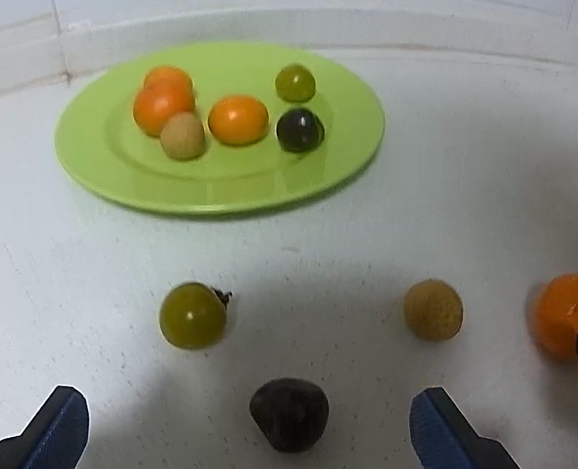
Give me the range from the camera to the point at 508,412. (Unit: cm) Answer in a sentence.
From the viewpoint of this photo, the point at 508,412 is 17.0 centimetres away.
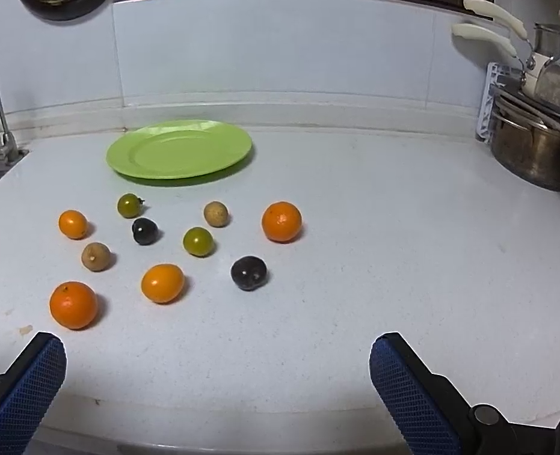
Give me the range from the camera to the point at 478,199. (Unit: cm) Answer in a sentence.
From the viewpoint of this photo, the point at 478,199 is 48.7 centimetres away.
